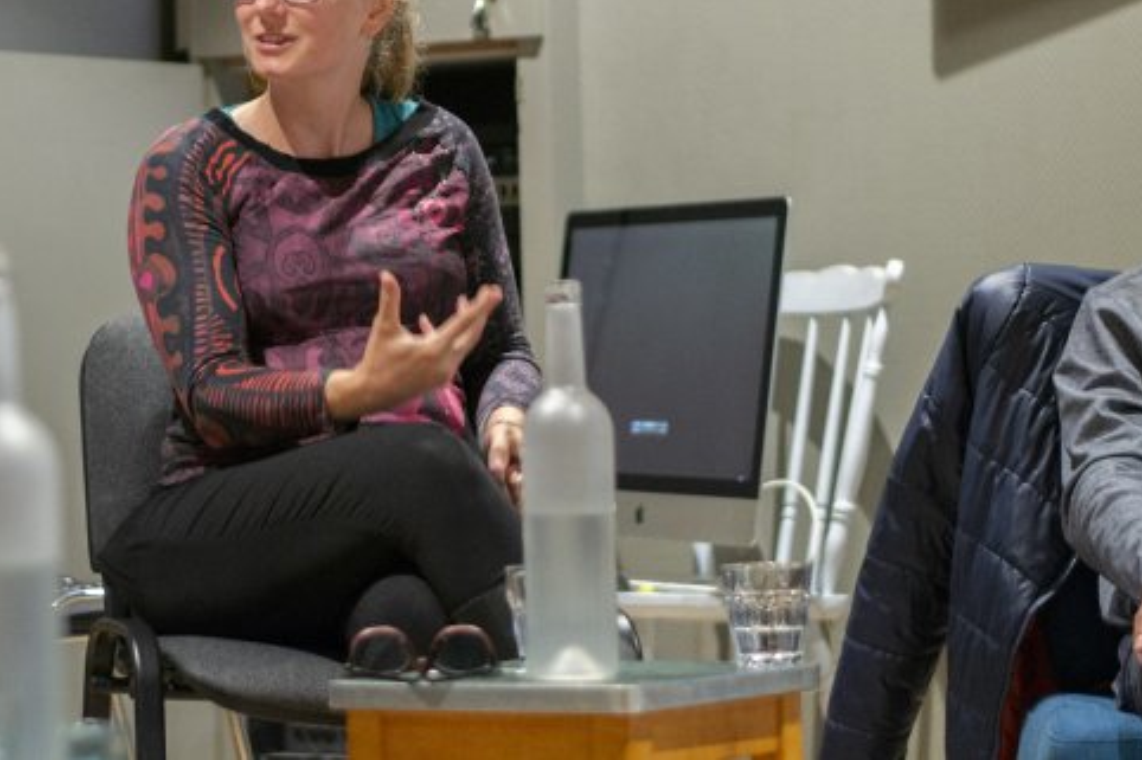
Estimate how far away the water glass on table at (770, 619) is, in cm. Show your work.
Edges: (765, 560), (765, 665)
Physical span ≈ 9.6 cm
Apparent span = 665 - 560 = 105 px
Focal length ≈ 4050 px
Distance = focal length * physical span / apparent span = 4050 * 9.6 / 105 = 370.3 cm
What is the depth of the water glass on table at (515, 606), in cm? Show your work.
Edges: (518, 565), (521, 659)
Physical span ≈ 8.0 cm
Apparent span = sqrt((521 - 518)^2 + (659 - 565)^2) = 94 px
Distance = focal length * physical span / apparent span = 4050 * 8.0 / 94 = 344.7 cm
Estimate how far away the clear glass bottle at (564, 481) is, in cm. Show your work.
Edges: (562, 283), (572, 681)
Physical span ≈ 32.1 cm
Apparent span = sqrt((572 - 562)^2 + (681 - 283)^2) = 398 px
Distance = focal length * physical span / apparent span = 4050 * 32.1 / 398 = 326.6 cm
